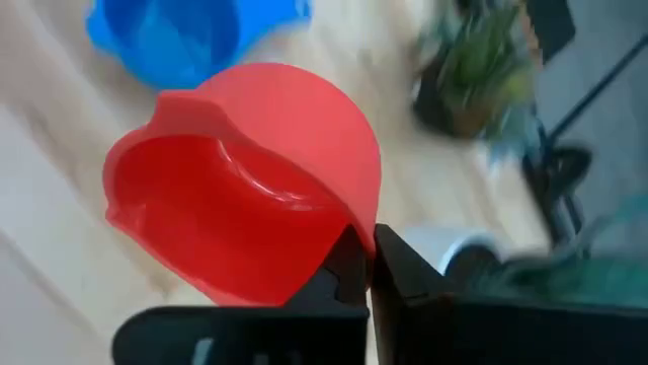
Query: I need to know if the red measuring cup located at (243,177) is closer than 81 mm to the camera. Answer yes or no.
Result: no
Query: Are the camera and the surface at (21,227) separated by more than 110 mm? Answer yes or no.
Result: yes
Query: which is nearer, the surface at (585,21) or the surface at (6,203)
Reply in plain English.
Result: Weighing the surface at (585,21) against the surface at (6,203) for camera distance, the nearer is the surface at (6,203).
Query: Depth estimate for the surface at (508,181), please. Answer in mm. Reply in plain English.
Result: The camera is separated from the surface at (508,181) by 413 mm.
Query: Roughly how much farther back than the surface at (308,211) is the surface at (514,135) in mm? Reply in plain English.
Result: The surface at (514,135) is more remote from the camera than the surface at (308,211) by 121 mm.
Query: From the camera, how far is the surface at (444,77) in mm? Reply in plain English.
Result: The distance between the lens and the surface at (444,77) is 257 mm.
